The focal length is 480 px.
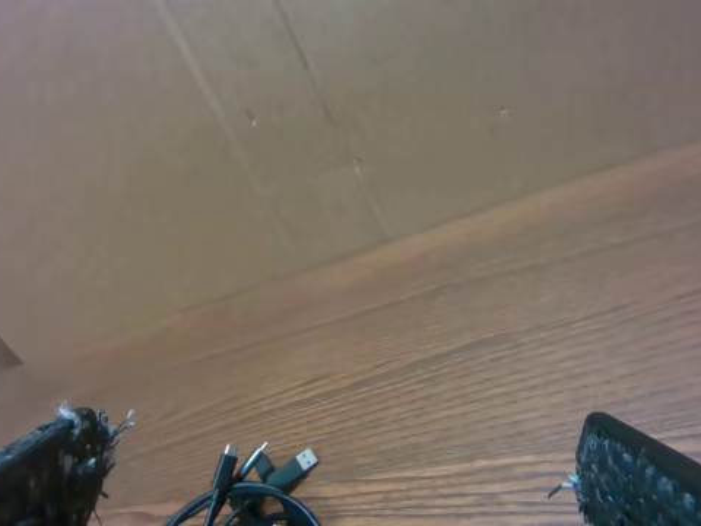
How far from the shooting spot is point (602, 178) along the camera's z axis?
54.0cm

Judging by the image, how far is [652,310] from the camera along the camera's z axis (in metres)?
0.340

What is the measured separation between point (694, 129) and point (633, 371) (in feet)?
1.197

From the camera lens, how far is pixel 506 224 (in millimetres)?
551

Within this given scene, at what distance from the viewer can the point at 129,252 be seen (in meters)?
0.761

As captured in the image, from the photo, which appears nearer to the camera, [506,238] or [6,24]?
[506,238]

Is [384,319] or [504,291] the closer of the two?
[504,291]

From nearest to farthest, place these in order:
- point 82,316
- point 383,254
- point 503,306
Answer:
point 503,306 < point 383,254 < point 82,316

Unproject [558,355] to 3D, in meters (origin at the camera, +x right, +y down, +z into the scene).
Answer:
(0.151, 0.067, 0.344)

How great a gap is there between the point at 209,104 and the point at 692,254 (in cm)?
55.3

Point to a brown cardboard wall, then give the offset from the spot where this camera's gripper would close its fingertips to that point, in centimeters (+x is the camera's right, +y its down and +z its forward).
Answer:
(324, 132), offset (-3.2, -20.1, 51.0)

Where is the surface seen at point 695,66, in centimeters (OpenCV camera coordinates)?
(36.2, -20.6, 49.1)

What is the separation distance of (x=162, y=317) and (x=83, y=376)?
14.7cm

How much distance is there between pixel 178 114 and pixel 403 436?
509mm

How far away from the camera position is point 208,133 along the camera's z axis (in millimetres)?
636

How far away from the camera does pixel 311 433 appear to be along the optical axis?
15.43 inches

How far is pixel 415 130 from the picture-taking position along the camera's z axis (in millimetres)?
581

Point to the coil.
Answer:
(259,475)

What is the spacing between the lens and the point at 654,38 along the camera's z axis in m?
0.486
